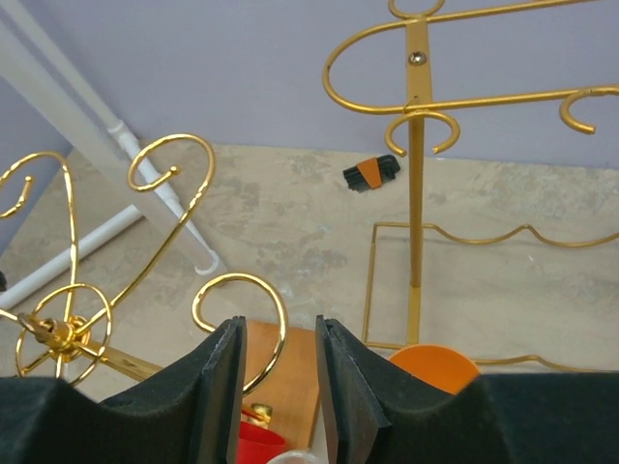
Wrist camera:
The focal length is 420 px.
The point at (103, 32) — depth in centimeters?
about 57.6 cm
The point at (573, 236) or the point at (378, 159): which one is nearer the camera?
the point at (573, 236)
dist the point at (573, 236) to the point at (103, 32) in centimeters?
about 66.9 cm
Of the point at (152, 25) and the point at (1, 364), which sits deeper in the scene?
the point at (152, 25)
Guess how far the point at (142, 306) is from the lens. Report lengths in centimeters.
about 58.0 cm
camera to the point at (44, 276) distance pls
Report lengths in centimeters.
about 62.0 cm
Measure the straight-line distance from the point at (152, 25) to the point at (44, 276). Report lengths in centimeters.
about 40.4 cm
